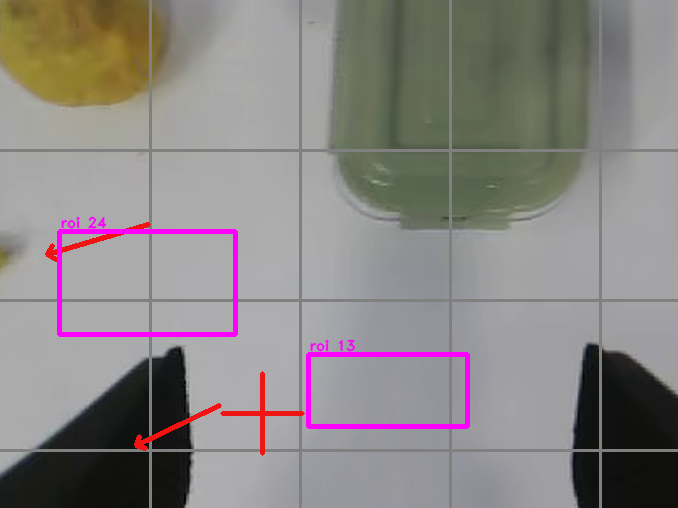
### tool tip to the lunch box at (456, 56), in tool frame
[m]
right by 0.035 / up by 0.003 / forward by 0.235

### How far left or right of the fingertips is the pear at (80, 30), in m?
left by 0.124

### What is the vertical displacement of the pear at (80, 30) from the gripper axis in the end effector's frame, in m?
up by 0.011

